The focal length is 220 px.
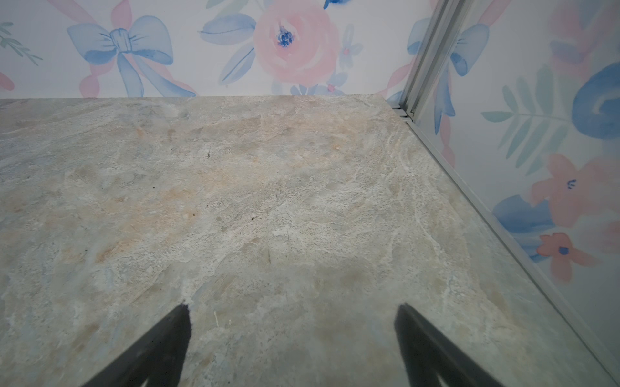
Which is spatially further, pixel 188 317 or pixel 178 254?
pixel 178 254

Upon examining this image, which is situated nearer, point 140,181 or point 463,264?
point 463,264

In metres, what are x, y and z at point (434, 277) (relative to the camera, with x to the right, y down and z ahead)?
(0.121, 0.071, 0.192)

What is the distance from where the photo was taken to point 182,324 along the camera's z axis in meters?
0.086

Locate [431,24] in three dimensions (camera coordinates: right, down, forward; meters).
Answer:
(0.223, -0.261, 0.361)

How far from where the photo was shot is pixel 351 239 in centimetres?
21.6

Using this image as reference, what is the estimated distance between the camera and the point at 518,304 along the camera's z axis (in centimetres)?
17.9

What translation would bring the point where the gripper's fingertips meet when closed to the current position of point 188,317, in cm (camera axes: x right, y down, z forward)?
(-4.4, -0.2, -0.4)

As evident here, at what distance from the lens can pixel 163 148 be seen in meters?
0.298

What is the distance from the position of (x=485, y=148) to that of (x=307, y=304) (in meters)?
0.315

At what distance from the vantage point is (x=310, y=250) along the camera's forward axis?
0.679ft

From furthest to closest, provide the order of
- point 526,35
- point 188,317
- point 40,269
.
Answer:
point 526,35 > point 40,269 > point 188,317

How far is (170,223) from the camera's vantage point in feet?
0.727

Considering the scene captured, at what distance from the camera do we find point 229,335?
16.2cm

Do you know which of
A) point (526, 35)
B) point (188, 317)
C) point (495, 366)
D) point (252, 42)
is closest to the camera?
point (188, 317)

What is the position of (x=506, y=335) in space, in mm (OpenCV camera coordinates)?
(158, 102, 164)

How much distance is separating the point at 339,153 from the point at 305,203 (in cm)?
10.0

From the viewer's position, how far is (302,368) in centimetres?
15.1

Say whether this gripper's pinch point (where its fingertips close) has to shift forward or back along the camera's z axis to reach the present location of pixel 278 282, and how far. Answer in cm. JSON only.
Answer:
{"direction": "forward", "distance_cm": 9.3}

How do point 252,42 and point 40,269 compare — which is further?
point 252,42

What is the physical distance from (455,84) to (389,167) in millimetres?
188

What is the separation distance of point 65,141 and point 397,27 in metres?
0.532

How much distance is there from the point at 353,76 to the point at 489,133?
0.234 meters

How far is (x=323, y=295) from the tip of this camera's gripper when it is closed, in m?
0.094

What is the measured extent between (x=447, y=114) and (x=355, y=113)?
148mm

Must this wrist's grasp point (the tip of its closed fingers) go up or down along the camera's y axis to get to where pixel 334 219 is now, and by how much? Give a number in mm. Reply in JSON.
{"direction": "up", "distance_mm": 23}

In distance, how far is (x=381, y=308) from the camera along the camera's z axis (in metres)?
0.175
